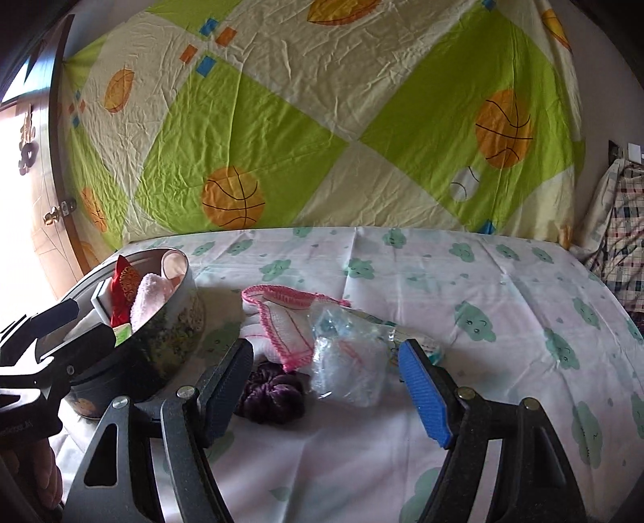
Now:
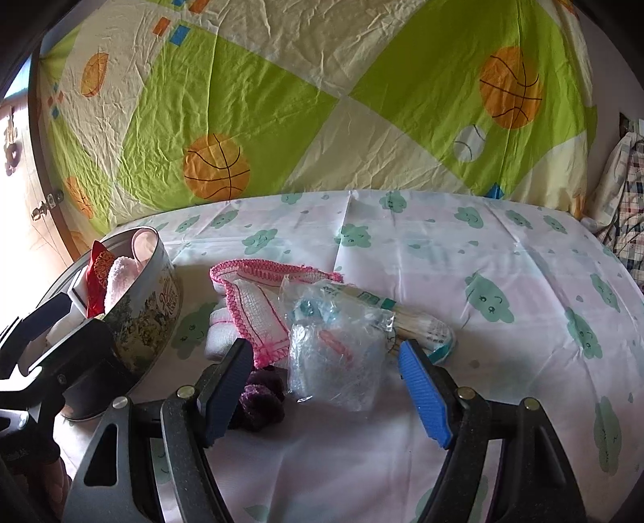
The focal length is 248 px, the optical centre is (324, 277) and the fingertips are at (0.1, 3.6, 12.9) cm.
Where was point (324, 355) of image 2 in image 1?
[342, 358]
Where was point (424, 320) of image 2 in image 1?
[418, 337]
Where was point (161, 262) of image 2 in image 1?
[191, 282]
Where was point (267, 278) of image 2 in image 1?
[288, 302]
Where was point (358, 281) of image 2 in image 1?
[363, 307]
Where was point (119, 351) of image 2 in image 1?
[153, 357]
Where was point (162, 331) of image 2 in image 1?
[190, 343]
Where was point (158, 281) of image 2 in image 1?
[189, 299]
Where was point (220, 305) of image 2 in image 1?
[248, 323]
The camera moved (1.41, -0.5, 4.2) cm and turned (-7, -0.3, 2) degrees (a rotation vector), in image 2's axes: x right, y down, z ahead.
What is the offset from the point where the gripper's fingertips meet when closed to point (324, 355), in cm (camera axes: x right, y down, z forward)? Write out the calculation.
Same point in image 1: (342, 358)
Lens distortion: small
With the camera's turn undone = (342, 358) rotated by (7, 0.3, -2) degrees = (345, 325)
Disparity in y = 325 - 355 = -30 px
Pixels from centre = 325 - 277 = 48 px
Depth = (focal length × move down - pixels from centre × move ahead) / disparity = (248 × (-0.5) - 48 × 4.2) / (-30) = (-124 - 201.6) / (-30) = -325.6 / (-30) = 10.9 cm
Right of the camera ≈ 0.0 cm
Down from the camera ≈ 3.6 cm
Offset = (right, down, depth) - fingertips = (0.0, 3.6, 10.9) - (0.1, 3.6, 12.9) = (-0.1, 0.0, -2.0) cm
Would closing now pinch that exact spot? yes
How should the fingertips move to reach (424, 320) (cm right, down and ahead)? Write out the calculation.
Same point in image 1: (418, 337)
Lens distortion: too large to triangulate
Depth by eye ≈ 14.0 cm
Right of the camera ≈ 6.0 cm
Down from the camera ≈ 2.6 cm
Offset = (right, down, depth) - fingertips = (6.0, 2.6, 14.0) - (0.1, 3.6, 12.9) = (5.9, -1.0, 1.1) cm
Would closing now pinch that exact spot? no
